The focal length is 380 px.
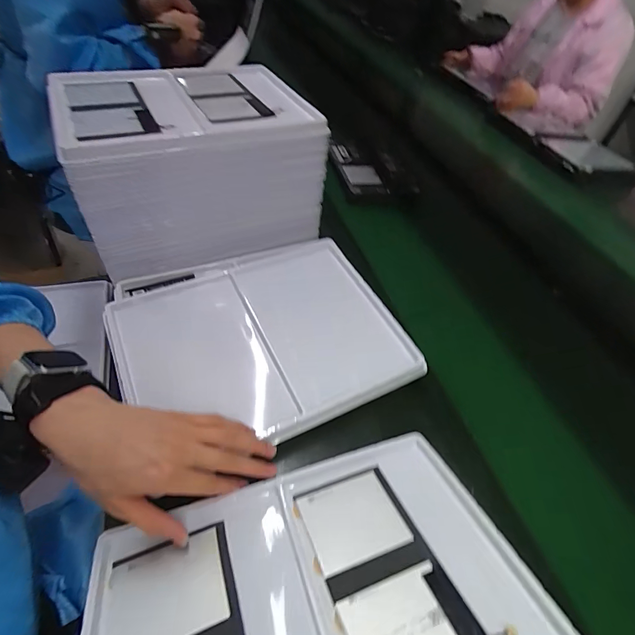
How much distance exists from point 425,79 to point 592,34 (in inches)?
22.18

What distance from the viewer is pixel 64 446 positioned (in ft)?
0.98

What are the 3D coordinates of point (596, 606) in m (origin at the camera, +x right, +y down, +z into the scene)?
(0.280, 0.291, 0.381)

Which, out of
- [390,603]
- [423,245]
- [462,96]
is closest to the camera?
[390,603]

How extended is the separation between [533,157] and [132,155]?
1.03 metres

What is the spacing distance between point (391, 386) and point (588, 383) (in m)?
0.50

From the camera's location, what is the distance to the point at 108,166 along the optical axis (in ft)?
1.36

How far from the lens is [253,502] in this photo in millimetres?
356

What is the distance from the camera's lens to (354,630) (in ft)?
0.88

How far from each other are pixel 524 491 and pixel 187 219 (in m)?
0.56

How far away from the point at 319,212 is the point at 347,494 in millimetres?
414

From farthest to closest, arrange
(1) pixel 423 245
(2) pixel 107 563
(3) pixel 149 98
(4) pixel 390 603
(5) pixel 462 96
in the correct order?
(5) pixel 462 96, (1) pixel 423 245, (3) pixel 149 98, (2) pixel 107 563, (4) pixel 390 603

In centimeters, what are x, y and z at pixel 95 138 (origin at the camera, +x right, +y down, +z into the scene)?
(-24.9, -20.0, 42.3)

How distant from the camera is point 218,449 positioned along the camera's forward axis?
1.118ft

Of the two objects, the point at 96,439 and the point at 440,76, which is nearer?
the point at 96,439

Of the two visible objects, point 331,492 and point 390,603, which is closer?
point 390,603

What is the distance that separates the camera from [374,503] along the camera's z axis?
354 millimetres

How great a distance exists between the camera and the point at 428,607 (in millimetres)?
280

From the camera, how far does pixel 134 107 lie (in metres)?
0.48

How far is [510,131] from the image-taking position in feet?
3.47

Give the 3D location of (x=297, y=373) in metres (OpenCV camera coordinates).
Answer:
(-0.026, 0.072, 0.488)

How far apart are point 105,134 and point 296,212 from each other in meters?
0.26

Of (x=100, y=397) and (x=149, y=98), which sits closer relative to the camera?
(x=100, y=397)
